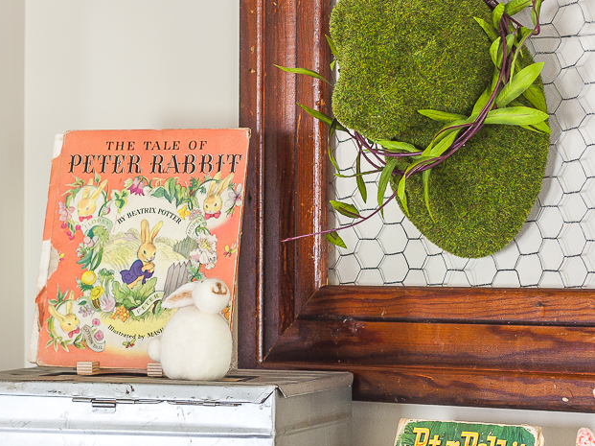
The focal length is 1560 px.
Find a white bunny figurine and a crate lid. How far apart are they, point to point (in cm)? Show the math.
White bunny figurine: pixel (194, 333), depth ≈ 137.3 cm
Crate lid: pixel (145, 387), depth ≈ 133.6 cm
Gap across the image ≈ 6.0 cm
Depth gap = 137.3 - 133.6 = 3.7 cm
Distance = sqrt(gap across the image^2 + depth gap^2) = sqrt(6.0^2 + 3.7^2) = 7.0 cm
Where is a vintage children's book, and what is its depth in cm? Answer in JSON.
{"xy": [133, 236], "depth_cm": 151.6}
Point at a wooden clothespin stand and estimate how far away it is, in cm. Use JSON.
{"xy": [97, 368], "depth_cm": 144.8}
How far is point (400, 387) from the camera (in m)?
1.47
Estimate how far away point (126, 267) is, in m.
1.51
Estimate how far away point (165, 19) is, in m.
1.61
